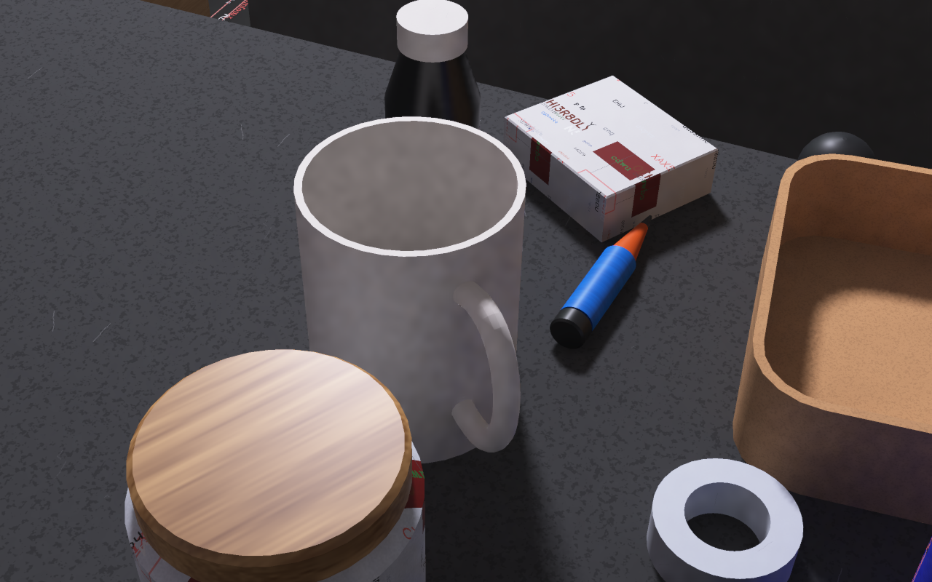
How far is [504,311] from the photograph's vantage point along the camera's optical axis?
46.6cm

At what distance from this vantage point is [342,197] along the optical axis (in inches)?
19.45

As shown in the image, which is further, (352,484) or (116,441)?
(116,441)

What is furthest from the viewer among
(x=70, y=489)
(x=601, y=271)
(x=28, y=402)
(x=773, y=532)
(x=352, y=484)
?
(x=601, y=271)

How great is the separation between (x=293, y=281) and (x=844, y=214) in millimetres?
269

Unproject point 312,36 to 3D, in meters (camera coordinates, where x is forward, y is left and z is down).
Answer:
(1.157, 0.146, -0.242)

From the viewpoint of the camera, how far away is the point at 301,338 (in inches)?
21.63

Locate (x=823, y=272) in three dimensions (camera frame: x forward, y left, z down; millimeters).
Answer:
(584, -171, -9)

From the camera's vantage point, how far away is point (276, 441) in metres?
0.342

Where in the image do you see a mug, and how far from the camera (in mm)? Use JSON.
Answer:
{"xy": [420, 291], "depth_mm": 433}

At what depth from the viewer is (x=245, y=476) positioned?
333mm

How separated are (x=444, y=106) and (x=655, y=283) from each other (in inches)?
5.50

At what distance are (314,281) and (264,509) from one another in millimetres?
143

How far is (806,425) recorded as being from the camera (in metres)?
0.463

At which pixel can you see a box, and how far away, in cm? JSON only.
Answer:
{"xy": [609, 156], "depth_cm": 60.8}

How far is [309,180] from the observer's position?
0.466m

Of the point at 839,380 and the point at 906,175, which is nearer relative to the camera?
the point at 839,380

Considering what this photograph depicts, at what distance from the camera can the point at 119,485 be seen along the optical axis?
0.486 meters

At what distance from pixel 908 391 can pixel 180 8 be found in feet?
5.399
